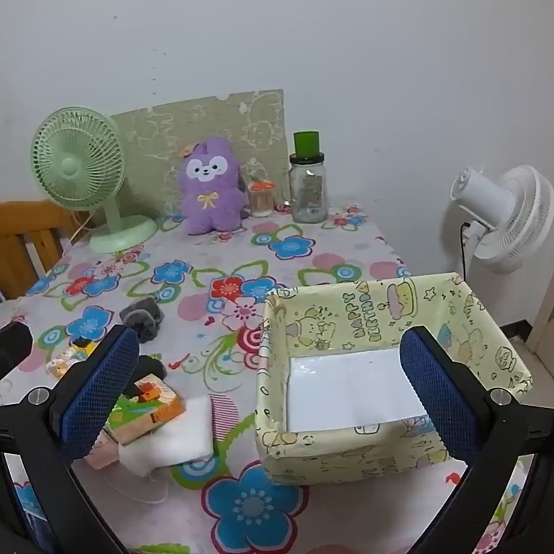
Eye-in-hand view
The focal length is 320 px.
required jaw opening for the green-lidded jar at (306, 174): 7.6 cm
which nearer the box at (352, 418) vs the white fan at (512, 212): the box
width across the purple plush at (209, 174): 13.0 cm
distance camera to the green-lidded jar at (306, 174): 62.5 cm
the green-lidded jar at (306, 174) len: 19.0 cm
